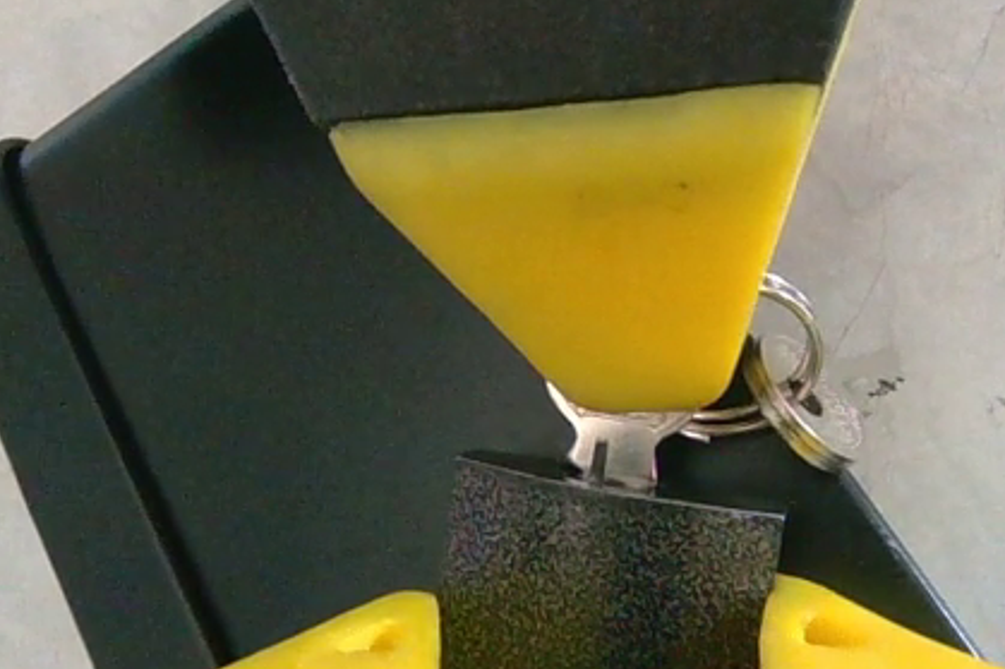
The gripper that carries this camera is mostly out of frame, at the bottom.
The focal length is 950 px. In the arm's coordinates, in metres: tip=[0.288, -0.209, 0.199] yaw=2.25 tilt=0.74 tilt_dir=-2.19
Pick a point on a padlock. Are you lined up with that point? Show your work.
Padlock: pixel (610, 600)
Going straight down, the gripper lands at: (598, 642)
Error right in the image ≈ 0.003 m
Error up in the image ≈ 0.004 m
Image right, in the arm's axes = (cos(yaw), sin(yaw)) = (cos(2.25), sin(2.25)) = (-0.628, 0.778)
Image up, in the arm's axes = (-sin(yaw), cos(yaw)) = (-0.778, -0.628)
Move = error right * image right + error up * image up = 0.003 * (-0.628, 0.778) + 0.004 * (-0.778, -0.628) = (-0.005, 0.000) m
Goal = tip + move = (0.288, -0.209) + (-0.005, 0.000) = (0.283, -0.209) m
Distance to move = sqrt((-0.005)^2 + 0.000^2) = 0.005 m
Lined up (within 0.02 m)? 0.005 < 0.02, so yes
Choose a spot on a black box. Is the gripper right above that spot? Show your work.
Black box: pixel (200, 406)
Going straight down, the gripper lands at: (598, 642)
Error right in the image ≈ -0.054 m
Error up in the image ≈ 0.026 m
Image right, in the arm's axes = (cos(yaw), sin(yaw)) = (cos(2.25), sin(2.25)) = (-0.628, 0.778)
Image up, in the arm's axes = (-sin(yaw), cos(yaw)) = (-0.778, -0.628)
Move = error right * image right + error up * image up = -0.054 * (-0.628, 0.778) + 0.026 * (-0.778, -0.628) = (0.014, -0.058) m
Goal = tip + move = (0.288, -0.209) + (0.014, -0.058) = (0.302, -0.267) m
Distance to move = sqrt(0.014^2 + (-0.058)^2) = 0.060 m
Lined up (within 0.02 m)? 0.060 >= 0.02, so no
